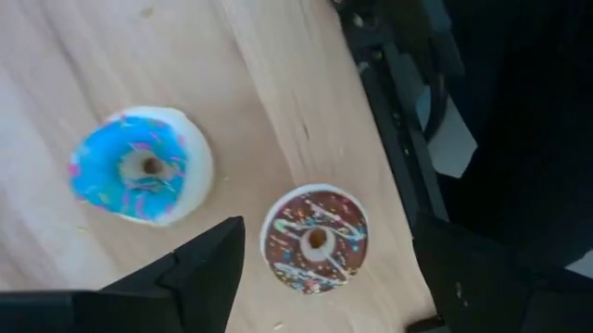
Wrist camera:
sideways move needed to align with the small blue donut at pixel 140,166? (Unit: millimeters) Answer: left 76
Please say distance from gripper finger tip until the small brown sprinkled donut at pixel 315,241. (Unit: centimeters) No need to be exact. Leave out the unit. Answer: 2
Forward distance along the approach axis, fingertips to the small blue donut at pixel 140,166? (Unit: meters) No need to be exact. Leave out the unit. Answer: 0.02
